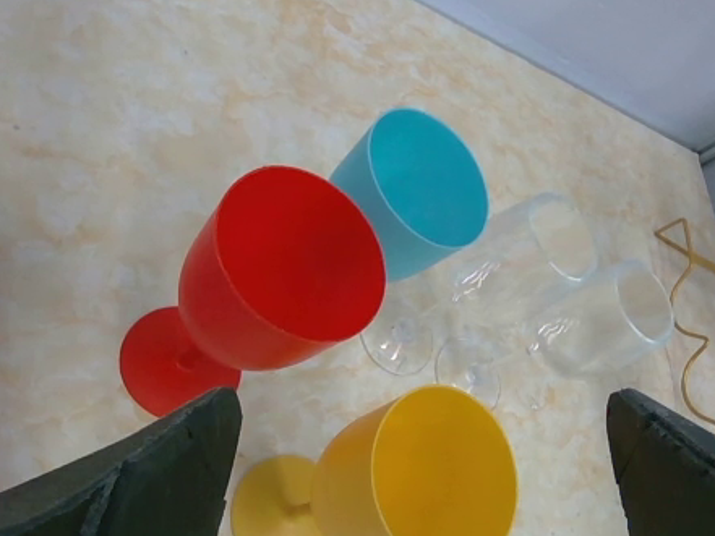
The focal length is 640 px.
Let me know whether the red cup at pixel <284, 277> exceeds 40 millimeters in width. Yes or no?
Yes
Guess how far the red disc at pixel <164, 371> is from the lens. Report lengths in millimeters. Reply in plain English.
In camera coordinates, the red disc at pixel <164, 371> has a depth of 381 millimeters.
